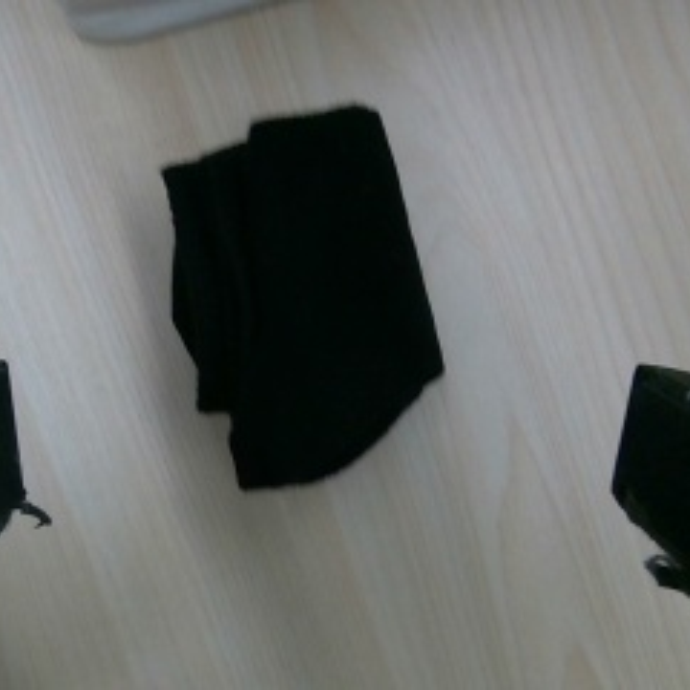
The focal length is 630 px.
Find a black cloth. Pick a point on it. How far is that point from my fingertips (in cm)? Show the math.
Where the fingertips would meet: at (310, 381), depth: about 11.2 cm
Black cloth: at (300, 294), depth: about 19.1 cm
Ahead = object depth - fingertip depth = 19.1 - 11.2 = 7.9 cm
Right of the fingertips: about 0.3 cm
Down from the fingertips: about -2.2 cm
Distance = sqrt(ahead^2 + right^2 + down^2) = sqrt(7.9^2 + 0.3^2 + (-2.2)^2) = 8.2 cm
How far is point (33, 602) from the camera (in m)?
0.203
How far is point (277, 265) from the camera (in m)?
0.189
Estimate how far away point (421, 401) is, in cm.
21.4
